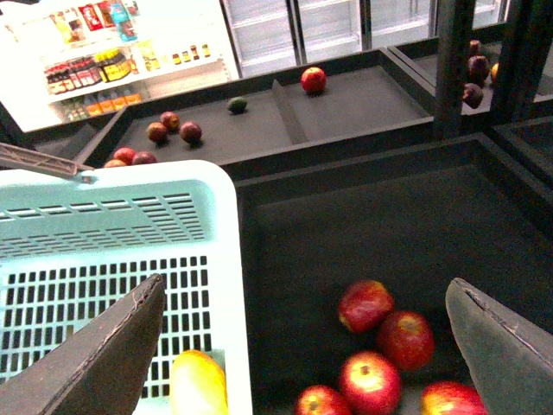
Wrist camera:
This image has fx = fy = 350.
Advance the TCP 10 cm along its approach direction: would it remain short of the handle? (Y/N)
Y.
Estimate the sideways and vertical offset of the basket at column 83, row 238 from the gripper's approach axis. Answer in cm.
24.2 cm left, 16.5 cm down.
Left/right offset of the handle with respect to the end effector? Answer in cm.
19.9 cm left.
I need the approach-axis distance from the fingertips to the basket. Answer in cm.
Approximately 26.5 cm.
